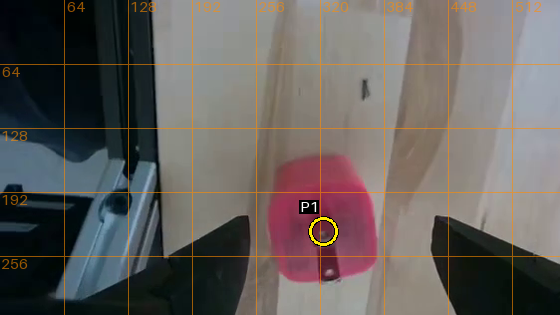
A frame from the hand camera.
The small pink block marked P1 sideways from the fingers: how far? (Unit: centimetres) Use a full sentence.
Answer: To line the gripper up with the small pink block marked P1, it needs to move 0.8 cm to the left.
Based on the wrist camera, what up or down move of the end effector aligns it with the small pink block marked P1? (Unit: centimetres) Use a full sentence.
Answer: In end-effector coordinates, the vertical delta from the gripper's pointing axis to the small pink block marked P1 is 0.5 cm up.
